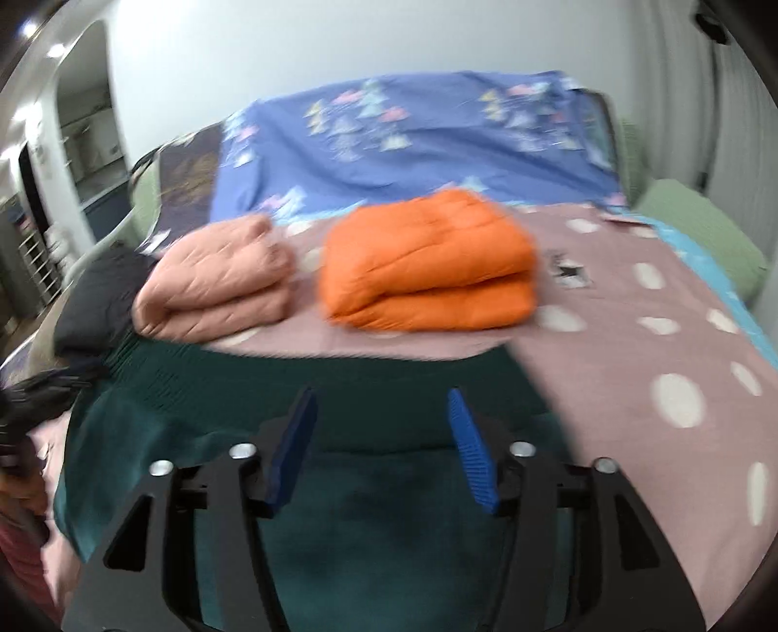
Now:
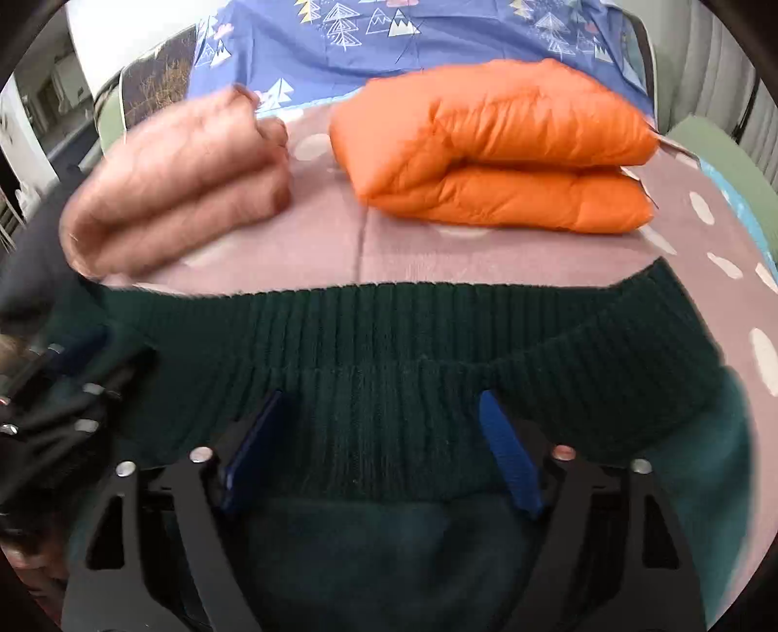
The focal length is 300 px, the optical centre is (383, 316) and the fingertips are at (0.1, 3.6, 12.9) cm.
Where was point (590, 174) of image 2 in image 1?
[482, 287]
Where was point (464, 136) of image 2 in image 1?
[384, 279]
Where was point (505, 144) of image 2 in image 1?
[412, 280]
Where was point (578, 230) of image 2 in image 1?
[472, 327]
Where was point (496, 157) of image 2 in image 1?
[406, 290]
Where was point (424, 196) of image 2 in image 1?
[363, 316]
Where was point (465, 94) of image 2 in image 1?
[389, 248]
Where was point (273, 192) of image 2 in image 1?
[280, 303]
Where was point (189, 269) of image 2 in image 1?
[224, 346]
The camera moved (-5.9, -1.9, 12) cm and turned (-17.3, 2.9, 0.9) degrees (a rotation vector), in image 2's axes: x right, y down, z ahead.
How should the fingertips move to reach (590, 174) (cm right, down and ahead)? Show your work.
In image 1: (482, 287)
Lens distortion: too large to triangulate
Depth ≈ 15.3 cm
Right of the camera ≈ 14.3 cm
Down from the camera ≈ -9.8 cm
From the fingertips = (right, down, depth) - fingertips = (14.3, -9.8, 15.3) - (0.1, 3.6, 12.9) = (14.2, -13.4, 2.4) cm
Would closing now pinch that exact spot? no
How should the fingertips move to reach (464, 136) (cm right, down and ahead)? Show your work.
In image 1: (384, 279)
Lens distortion: too large to triangulate
Depth ≈ 14.0 cm
Right of the camera ≈ 4.5 cm
Down from the camera ≈ -10.0 cm
From the fingertips = (right, down, depth) - fingertips = (4.5, -10.0, 14.0) - (0.1, 3.6, 12.9) = (4.4, -13.6, 1.1) cm
Would closing now pinch that exact spot? no
